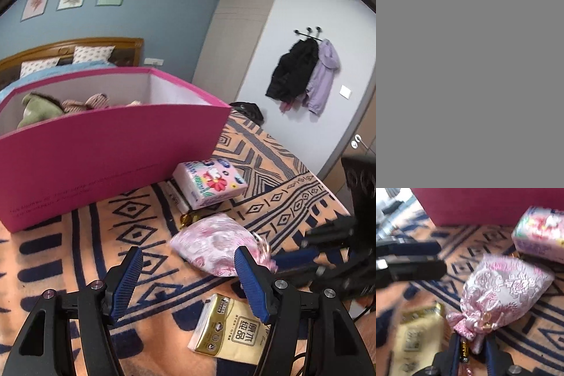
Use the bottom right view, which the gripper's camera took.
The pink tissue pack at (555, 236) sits 12.0 centimetres from the camera.
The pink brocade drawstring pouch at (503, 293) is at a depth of 12.2 centimetres.
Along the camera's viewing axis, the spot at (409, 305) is 20.2 centimetres out.
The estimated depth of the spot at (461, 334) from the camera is 11.4 centimetres.
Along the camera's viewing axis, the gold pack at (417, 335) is 13.6 centimetres out.
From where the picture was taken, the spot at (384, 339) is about 18.2 centimetres away.
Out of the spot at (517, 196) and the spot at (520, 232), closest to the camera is the spot at (520, 232).
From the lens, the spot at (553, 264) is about 15.6 centimetres away.
